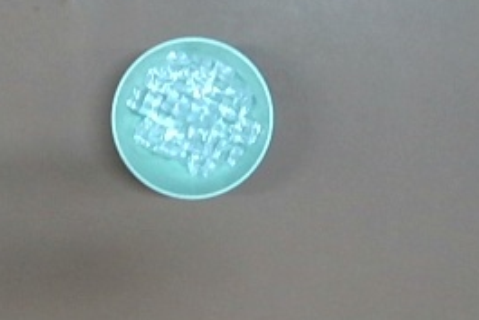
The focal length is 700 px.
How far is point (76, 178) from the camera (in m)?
0.646
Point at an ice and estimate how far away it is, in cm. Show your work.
Position in the image: (190, 114)
Edge pixels: (146, 76), (244, 153)
Size in the image = √((244 − 146)² + (153 − 76)²) = 125 px
Physical size ≈ 10.8 cm
Depth = focal length × physical size / size in the image = 700 × 10.8 / 125 = 60.5 cm
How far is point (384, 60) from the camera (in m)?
0.624
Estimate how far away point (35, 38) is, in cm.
62.6
